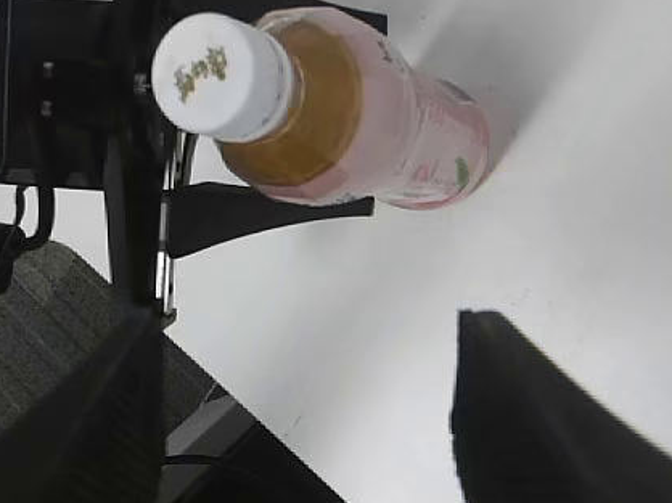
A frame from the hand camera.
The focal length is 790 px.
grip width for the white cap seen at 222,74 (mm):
39
